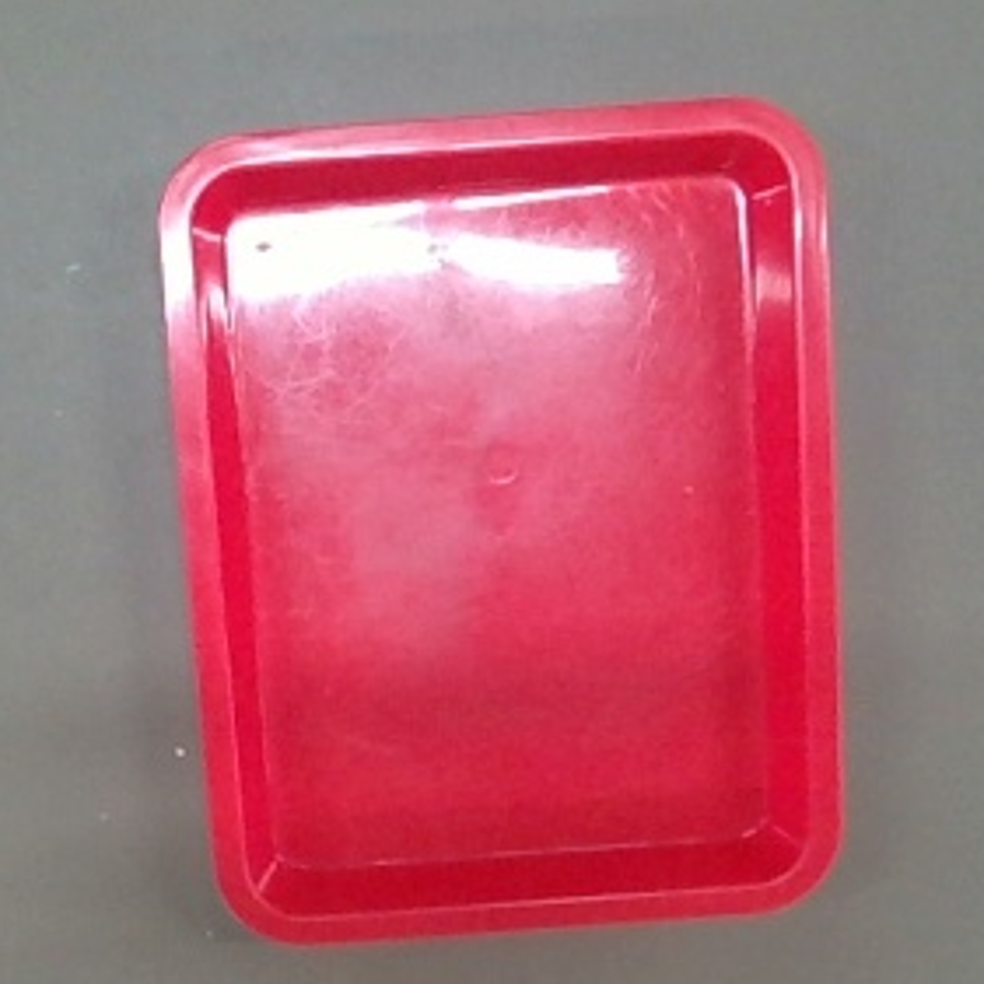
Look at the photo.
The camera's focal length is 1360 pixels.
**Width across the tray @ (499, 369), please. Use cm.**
I'd estimate 26.4 cm.

